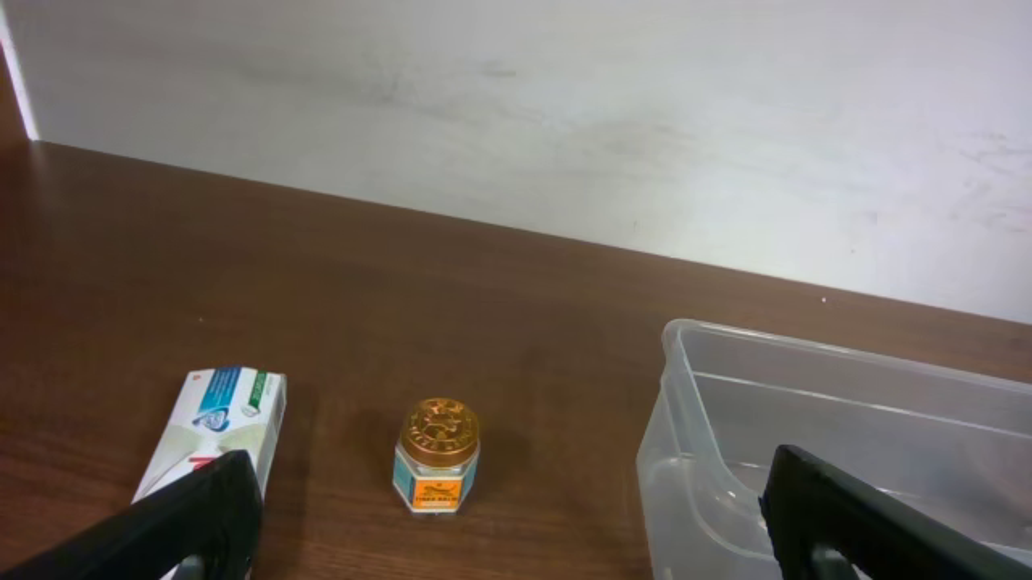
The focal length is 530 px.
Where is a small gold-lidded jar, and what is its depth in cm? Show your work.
Location: (439, 442)
Edges: (436, 398), (436, 513)
Size in pixels = 513 - 398 = 115 px
Physical size ≈ 5.9 cm
Distance from the camera = focal length × physical size / size in pixels = 530 × 5.9 / 115 = 27.2 cm
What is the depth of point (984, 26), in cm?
50.7
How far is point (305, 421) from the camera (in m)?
0.315
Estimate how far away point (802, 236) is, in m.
0.619
